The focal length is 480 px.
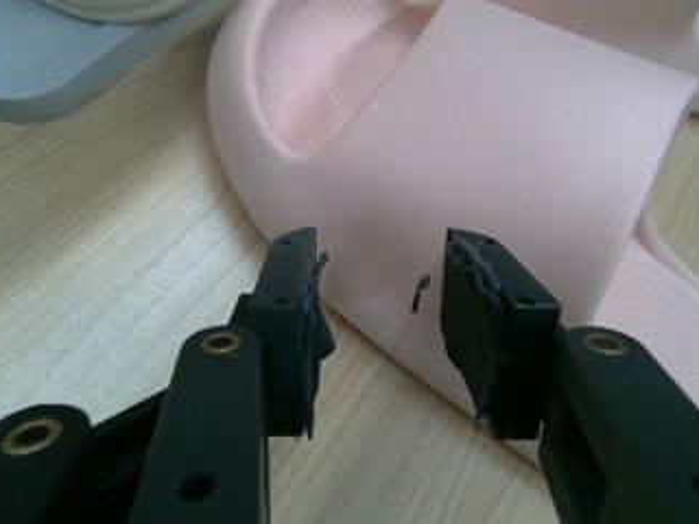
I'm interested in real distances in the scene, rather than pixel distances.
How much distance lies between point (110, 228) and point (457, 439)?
131 millimetres

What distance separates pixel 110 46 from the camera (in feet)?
0.513

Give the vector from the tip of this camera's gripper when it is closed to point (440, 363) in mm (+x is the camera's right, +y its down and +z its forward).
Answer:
(19, 21, 20)

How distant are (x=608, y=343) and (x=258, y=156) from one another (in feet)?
0.339

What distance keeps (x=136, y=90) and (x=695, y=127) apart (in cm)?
27.1

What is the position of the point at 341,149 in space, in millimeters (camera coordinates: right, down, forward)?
(-2, -30, 126)

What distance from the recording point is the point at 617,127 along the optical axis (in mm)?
112

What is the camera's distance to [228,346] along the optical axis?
72 mm

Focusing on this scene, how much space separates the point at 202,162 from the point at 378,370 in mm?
94

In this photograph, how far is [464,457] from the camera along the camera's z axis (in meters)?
0.155

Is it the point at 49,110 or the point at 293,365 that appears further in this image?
the point at 49,110

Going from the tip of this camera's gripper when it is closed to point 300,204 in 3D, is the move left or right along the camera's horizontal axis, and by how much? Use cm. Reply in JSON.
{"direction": "left", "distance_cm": 2.0}

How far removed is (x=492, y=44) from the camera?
0.127 meters

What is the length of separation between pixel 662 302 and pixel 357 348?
110mm

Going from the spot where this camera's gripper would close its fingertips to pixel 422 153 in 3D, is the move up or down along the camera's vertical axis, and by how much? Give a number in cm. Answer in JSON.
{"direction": "up", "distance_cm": 3.5}

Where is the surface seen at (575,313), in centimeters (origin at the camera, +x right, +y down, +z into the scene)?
(4.5, 1.0, 9.6)

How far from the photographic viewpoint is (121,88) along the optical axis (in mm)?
165

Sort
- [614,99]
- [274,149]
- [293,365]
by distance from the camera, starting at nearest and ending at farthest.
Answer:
[293,365]
[614,99]
[274,149]

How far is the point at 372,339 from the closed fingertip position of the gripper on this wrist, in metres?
0.039

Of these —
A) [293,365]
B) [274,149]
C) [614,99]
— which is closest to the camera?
[293,365]

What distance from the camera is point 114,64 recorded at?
0.161m

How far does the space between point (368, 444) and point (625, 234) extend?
93 millimetres

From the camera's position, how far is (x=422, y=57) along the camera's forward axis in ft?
0.421

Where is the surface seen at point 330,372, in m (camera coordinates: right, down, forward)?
(-0.006, 0.035, 0.152)

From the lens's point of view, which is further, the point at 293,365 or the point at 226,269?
the point at 226,269

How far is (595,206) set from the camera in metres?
0.109

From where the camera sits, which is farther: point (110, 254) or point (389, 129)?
point (110, 254)
